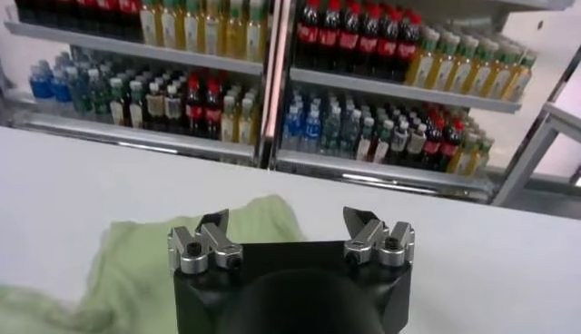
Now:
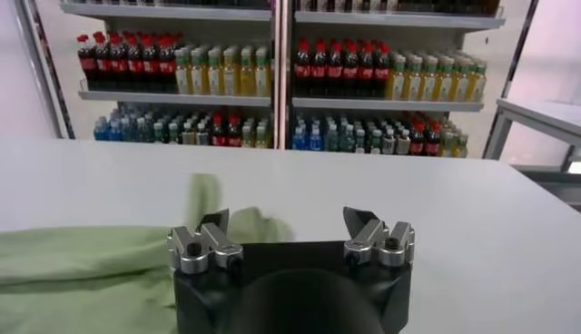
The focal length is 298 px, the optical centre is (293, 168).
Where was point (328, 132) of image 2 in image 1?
[329, 116]
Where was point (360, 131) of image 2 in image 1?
[369, 119]
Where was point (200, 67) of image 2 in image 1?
[173, 11]
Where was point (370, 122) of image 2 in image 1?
[381, 108]
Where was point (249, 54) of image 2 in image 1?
[240, 3]
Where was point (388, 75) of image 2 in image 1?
[415, 54]
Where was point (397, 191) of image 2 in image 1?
[476, 301]
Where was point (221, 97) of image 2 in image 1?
[199, 55]
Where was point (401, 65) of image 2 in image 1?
[432, 44]
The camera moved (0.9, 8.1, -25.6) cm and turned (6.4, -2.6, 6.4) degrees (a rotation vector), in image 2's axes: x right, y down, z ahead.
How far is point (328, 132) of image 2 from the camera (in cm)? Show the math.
Same point in image 1: (329, 116)
Lens distortion: small
Without the rotation = (329, 116) rotated by (-6.4, 2.6, -6.4) degrees = (338, 145)
Parallax in y = 145 - 132 = 13 px
Pixels from centre = 145 - 168 = -23 px
Depth = (focal length * move down - pixels from centre * move ahead) / parallax = (298 * 8.1 - (-23) * (-25.6)) / 13 = (2413.8 - 588.8) / 13 = 1825 / 13 = 140.4 cm
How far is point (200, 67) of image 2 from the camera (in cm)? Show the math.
Same point in image 1: (173, 11)
Lens distortion: small
Without the rotation = (173, 11) rotated by (-6.4, 2.6, -6.4) degrees = (180, 66)
Parallax in x = 180 - 200 = -20 px
Pixels from centre = 180 - 293 = -113 px
Depth = (focal length * move right - pixels from centre * move ahead) / parallax = (298 * 0.9 - (-113) * (-25.6)) / (-20) = (268.2 - 2892.8) / (-20) = -2624.6 / (-20) = 131.2 cm
